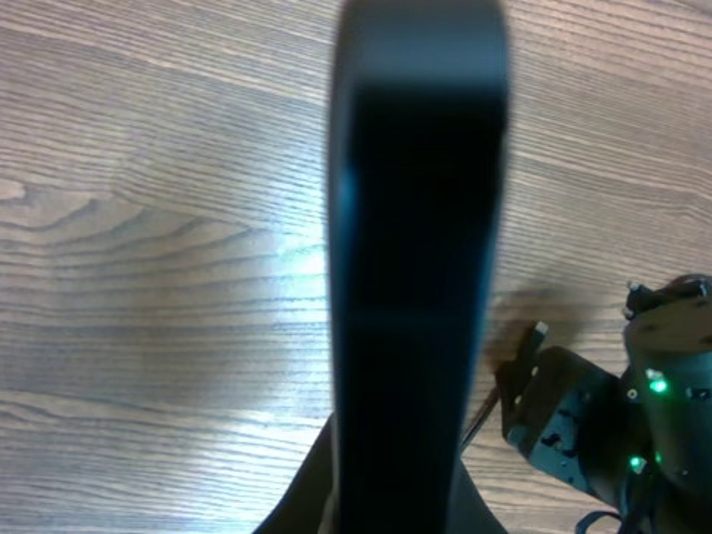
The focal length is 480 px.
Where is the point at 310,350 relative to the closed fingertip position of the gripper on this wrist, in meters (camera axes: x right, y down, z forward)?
(-0.032, 0.023, 0.233)

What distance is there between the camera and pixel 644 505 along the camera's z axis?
0.686ft

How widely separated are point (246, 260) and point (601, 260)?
0.274 m

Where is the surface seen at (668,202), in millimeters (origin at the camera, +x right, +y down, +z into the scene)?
(260, -54, 393)

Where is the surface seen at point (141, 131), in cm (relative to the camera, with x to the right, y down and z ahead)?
(-13.3, -8.4, 30.0)

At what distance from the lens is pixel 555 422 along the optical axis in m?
0.260

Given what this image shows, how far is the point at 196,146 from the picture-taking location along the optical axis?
0.308 meters

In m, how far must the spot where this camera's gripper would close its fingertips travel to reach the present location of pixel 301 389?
0.241

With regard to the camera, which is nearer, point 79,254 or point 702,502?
point 702,502

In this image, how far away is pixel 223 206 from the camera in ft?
1.026

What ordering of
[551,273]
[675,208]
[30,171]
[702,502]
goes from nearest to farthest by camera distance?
[702,502] → [30,171] → [551,273] → [675,208]

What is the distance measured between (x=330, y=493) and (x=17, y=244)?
0.989 feet

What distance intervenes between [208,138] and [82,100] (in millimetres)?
75

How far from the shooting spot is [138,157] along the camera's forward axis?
30.1cm

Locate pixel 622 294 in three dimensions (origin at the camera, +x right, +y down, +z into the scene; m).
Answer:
(0.216, 0.022, 0.385)

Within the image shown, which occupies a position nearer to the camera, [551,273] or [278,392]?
[278,392]

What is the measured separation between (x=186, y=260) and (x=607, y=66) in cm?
35.1

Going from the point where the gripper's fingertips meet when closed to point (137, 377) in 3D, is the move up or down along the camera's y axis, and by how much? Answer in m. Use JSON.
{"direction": "down", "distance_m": 0.036}

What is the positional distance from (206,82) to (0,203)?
0.141 metres

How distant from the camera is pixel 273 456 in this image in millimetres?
325

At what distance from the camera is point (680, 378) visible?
0.165m

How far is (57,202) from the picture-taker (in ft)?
0.954

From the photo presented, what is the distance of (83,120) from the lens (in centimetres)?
29.3

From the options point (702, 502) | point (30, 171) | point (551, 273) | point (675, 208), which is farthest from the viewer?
point (675, 208)

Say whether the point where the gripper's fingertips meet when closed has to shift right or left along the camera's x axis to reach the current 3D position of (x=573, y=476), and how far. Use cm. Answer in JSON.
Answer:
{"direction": "right", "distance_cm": 12.0}

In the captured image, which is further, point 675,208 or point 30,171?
point 675,208

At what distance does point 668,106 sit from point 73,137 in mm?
443
